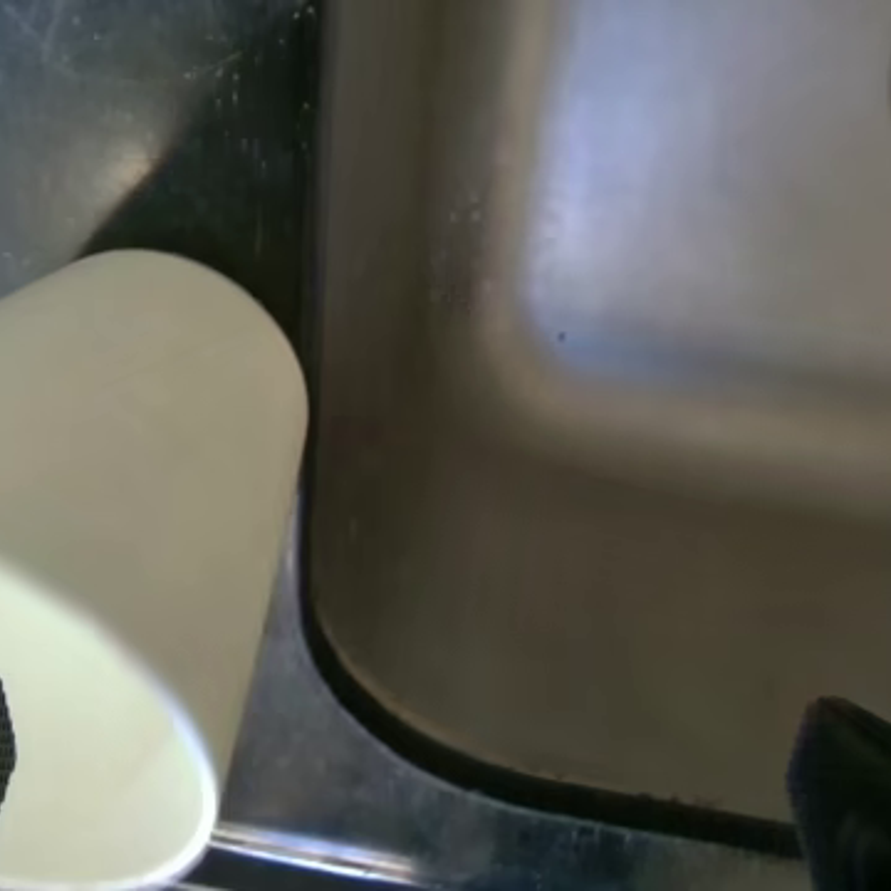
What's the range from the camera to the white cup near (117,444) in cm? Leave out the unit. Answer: 9.9
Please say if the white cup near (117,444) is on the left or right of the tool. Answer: left
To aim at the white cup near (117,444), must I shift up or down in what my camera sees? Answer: up
